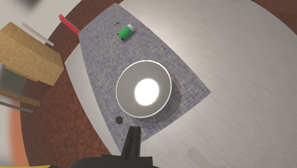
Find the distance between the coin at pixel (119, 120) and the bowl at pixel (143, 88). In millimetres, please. 114 mm.
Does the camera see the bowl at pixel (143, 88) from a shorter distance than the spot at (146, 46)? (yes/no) Yes.
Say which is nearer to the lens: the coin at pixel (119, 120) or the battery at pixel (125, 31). The coin.
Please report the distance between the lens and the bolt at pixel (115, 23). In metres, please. 0.453 m.
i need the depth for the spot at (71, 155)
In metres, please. 1.137 m.
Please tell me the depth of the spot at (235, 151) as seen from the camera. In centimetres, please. 19.2 cm.
